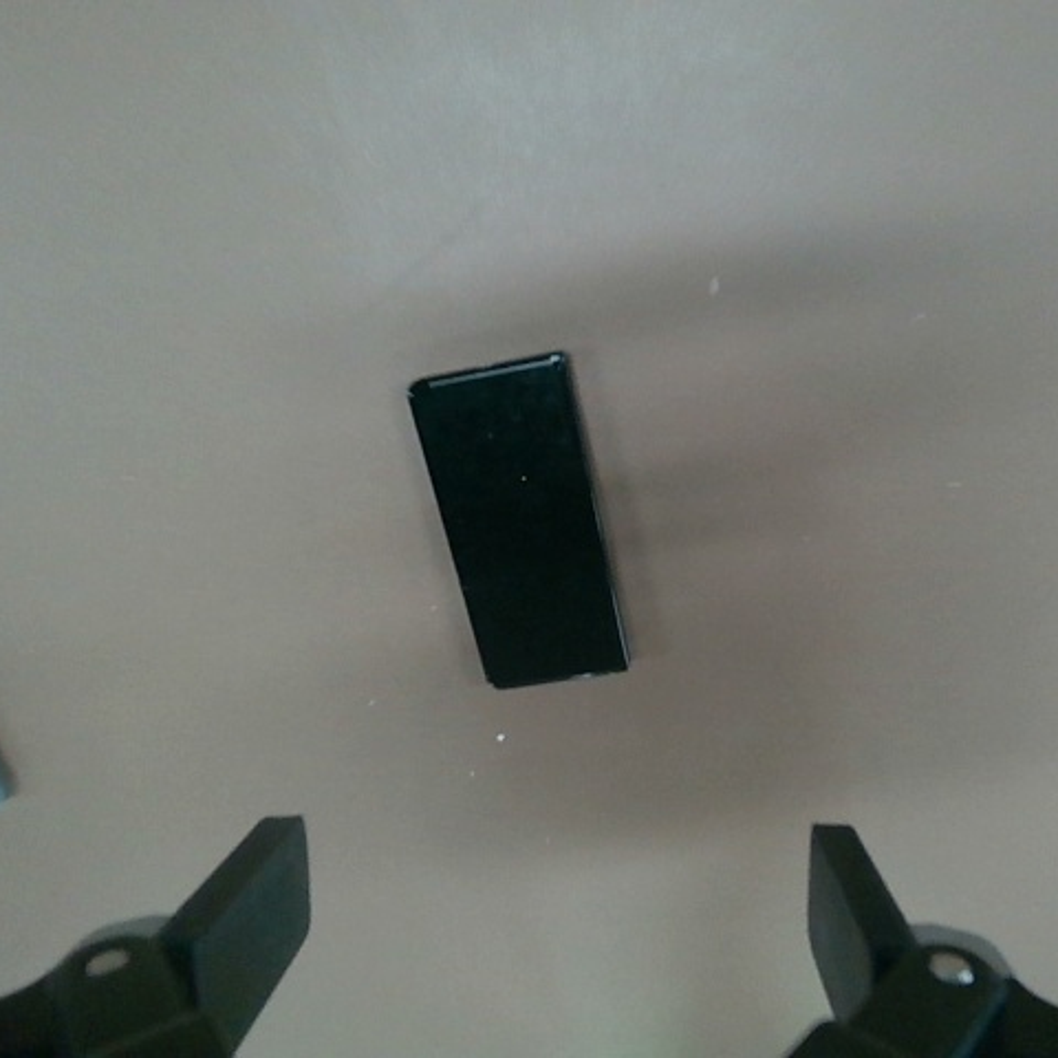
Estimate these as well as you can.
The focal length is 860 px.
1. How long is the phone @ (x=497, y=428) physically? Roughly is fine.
16 cm
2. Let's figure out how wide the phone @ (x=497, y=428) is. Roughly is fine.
7 cm
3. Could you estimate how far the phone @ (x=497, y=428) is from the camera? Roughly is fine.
38 cm
